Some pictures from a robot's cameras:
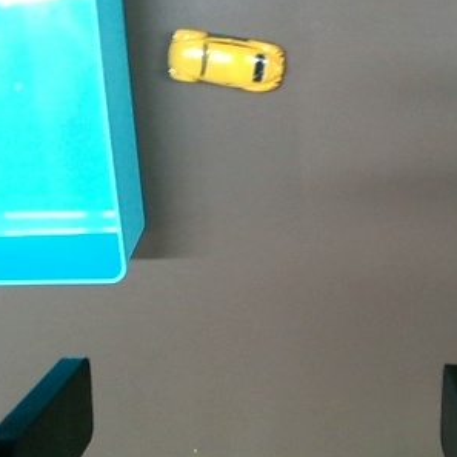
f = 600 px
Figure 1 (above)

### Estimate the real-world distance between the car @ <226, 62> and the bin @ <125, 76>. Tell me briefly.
The real-world distance between the car @ <226, 62> and the bin @ <125, 76> is approximately 9.7 cm.

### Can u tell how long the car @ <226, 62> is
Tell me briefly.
The maximum extent of the car @ <226, 62> is roughly 10.8 cm.

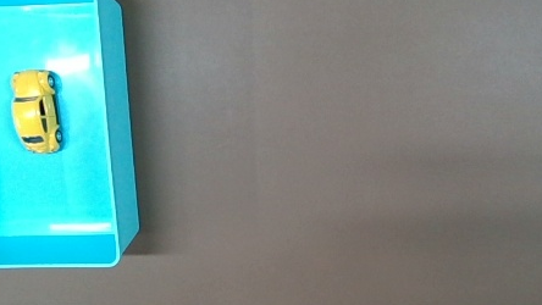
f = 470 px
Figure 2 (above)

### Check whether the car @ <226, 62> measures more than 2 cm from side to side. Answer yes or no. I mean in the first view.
Yes

